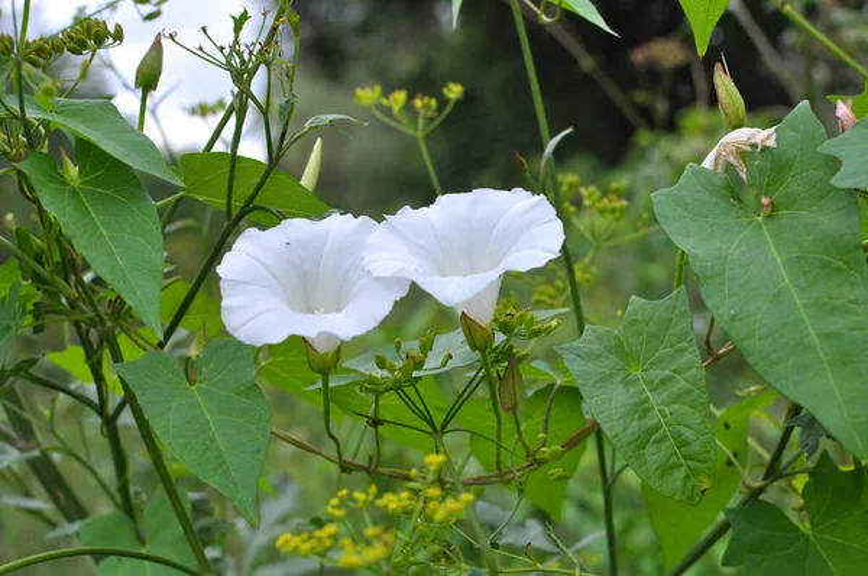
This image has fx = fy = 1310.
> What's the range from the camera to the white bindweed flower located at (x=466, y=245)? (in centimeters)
42.6
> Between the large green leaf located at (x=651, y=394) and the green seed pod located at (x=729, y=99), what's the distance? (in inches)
4.1
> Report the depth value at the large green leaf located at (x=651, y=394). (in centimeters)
39.6
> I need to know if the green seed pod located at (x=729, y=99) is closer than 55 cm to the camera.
Yes
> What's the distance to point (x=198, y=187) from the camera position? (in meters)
0.445
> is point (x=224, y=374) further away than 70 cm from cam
No
